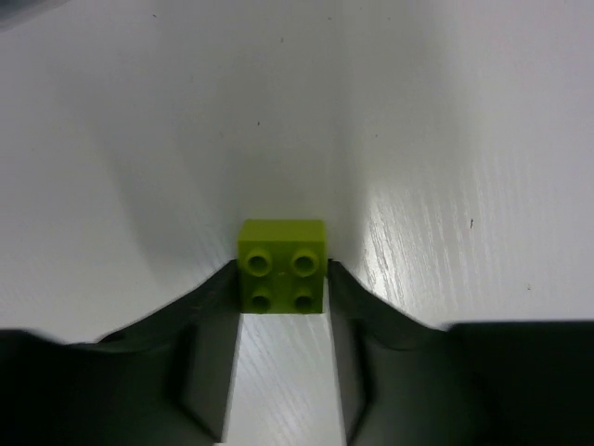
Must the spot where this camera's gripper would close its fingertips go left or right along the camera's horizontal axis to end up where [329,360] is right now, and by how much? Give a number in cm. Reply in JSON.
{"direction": "right", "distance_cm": 2.1}

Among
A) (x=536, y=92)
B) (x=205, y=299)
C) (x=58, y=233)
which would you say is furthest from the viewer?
(x=58, y=233)

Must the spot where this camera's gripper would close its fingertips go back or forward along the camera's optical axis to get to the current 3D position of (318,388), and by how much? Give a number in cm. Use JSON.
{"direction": "forward", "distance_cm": 2.8}

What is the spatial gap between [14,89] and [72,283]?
7.9cm

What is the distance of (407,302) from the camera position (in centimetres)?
15.8

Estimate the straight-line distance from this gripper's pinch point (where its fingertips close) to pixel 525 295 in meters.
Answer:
0.105

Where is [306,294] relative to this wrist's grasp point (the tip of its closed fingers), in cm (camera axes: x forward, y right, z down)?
(-1.5, 0.9, 0.7)

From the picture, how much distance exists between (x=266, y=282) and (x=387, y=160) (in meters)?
0.064

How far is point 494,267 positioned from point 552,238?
25mm

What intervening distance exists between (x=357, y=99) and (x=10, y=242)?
0.151 meters

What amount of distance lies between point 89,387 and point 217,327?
0.055 metres

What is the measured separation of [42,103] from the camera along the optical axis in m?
0.129

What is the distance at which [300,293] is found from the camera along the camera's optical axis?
5.30 inches

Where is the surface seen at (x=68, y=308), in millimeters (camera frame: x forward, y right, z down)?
(161, -104, 38)

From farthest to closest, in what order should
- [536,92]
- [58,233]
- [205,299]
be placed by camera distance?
1. [58,233]
2. [536,92]
3. [205,299]

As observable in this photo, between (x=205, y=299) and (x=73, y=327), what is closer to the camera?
(x=205, y=299)

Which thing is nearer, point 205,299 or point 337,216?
point 205,299

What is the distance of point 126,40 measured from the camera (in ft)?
0.398

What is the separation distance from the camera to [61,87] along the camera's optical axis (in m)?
0.127

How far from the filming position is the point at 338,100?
12.8cm

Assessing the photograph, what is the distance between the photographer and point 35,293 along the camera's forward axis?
0.519ft

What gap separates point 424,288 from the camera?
15.5 centimetres

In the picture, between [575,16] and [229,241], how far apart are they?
14.3 cm

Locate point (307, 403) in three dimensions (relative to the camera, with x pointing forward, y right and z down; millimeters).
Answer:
(181, 4, 90)

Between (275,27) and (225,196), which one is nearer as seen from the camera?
(275,27)

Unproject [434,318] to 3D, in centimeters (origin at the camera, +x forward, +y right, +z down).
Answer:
(16.1, 6.0, 4.2)

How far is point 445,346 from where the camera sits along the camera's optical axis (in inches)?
1.50
